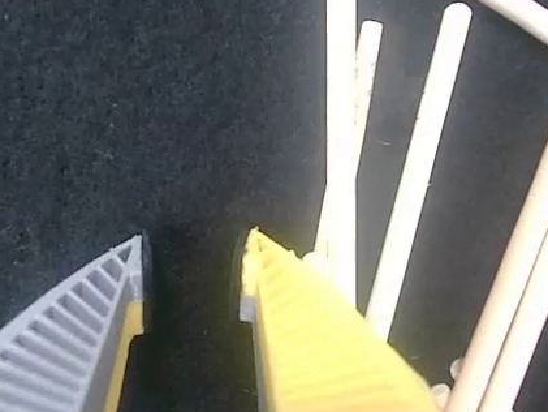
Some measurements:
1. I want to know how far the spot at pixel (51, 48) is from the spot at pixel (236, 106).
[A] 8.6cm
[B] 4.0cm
B
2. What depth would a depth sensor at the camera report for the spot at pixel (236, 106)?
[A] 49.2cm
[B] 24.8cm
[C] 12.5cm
C
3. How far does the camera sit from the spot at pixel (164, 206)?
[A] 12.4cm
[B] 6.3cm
A
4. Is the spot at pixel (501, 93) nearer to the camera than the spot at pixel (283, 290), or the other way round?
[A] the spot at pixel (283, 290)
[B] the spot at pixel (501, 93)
A
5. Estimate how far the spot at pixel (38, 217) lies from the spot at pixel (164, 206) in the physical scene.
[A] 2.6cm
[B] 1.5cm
A
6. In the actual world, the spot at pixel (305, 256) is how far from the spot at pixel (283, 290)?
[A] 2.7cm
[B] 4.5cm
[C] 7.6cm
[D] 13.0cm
A
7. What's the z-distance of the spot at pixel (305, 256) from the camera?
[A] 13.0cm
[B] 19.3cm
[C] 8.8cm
A
